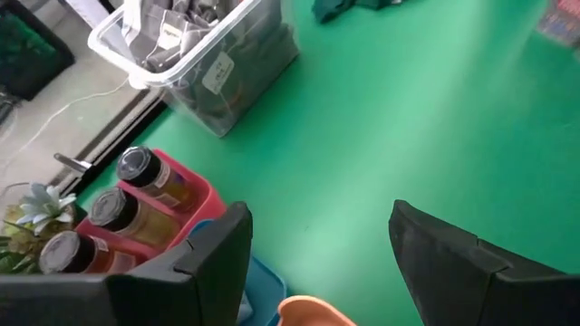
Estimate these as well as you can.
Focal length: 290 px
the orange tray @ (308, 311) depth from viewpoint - 10.3 in
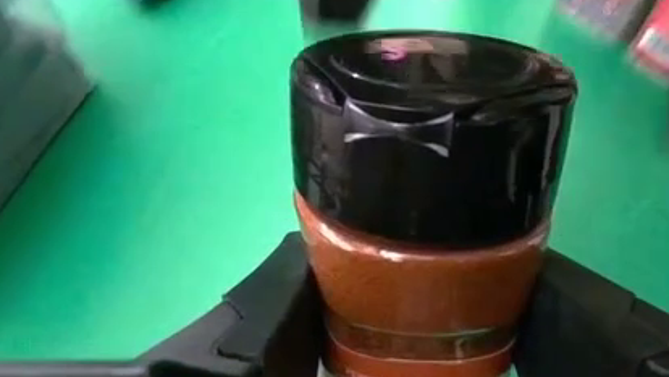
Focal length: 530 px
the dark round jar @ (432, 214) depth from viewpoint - 2.7 in
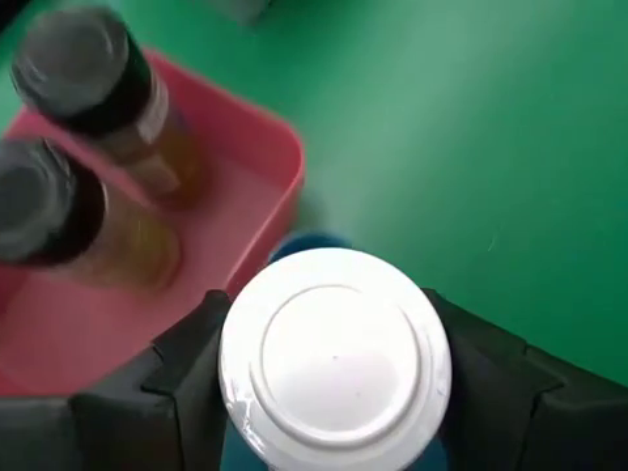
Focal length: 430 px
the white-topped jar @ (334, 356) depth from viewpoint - 3.2 in
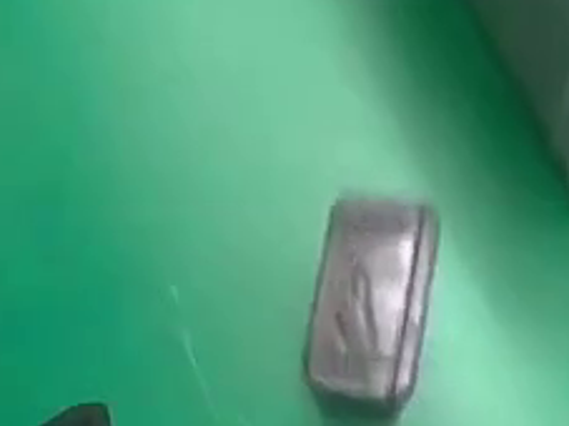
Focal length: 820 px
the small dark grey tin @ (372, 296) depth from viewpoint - 8.8 in
